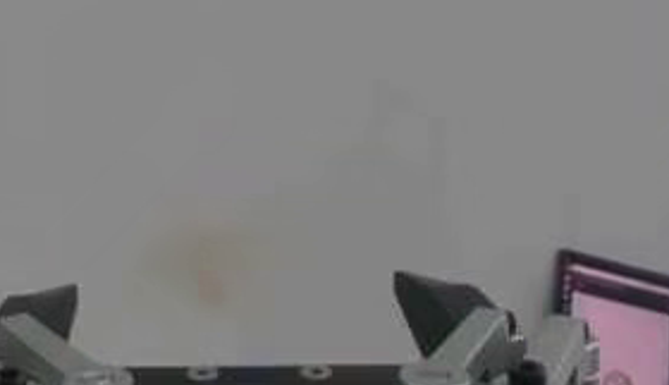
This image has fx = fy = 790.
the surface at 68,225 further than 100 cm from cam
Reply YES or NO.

NO

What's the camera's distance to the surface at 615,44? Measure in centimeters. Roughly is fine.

~83 cm

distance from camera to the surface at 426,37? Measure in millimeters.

~757 mm

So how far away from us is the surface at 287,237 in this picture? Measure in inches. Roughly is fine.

~28 in

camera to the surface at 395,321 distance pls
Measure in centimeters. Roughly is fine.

~75 cm

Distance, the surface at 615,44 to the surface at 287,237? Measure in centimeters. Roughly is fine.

~39 cm

